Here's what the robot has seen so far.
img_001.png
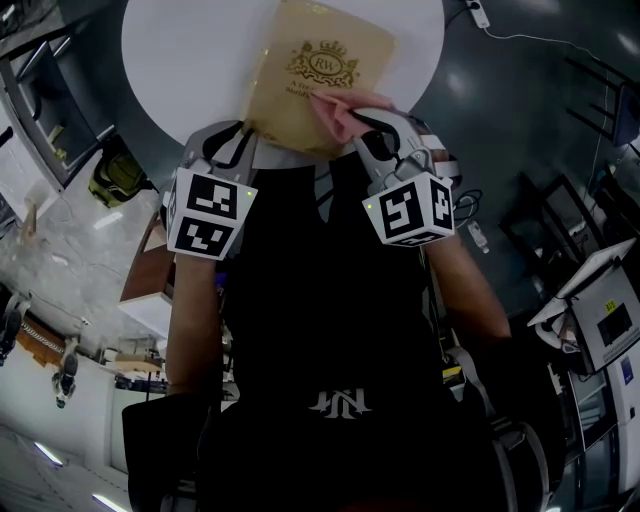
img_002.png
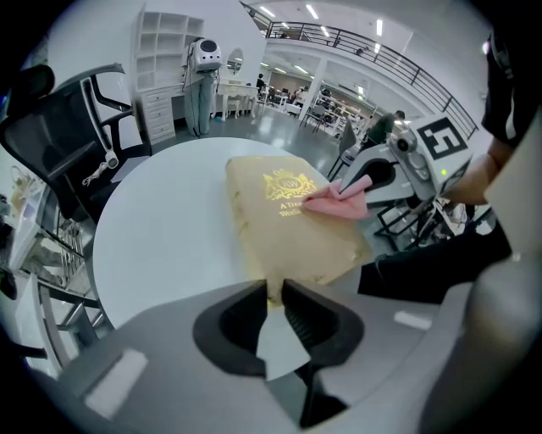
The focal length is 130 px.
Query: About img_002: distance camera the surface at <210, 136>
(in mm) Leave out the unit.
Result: 1887
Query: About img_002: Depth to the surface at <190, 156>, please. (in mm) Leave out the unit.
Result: 246
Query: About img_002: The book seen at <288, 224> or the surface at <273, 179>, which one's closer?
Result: book seen at <288, 224>
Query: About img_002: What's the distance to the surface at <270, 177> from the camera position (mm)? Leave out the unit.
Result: 192
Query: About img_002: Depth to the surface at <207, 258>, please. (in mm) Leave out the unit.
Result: 147
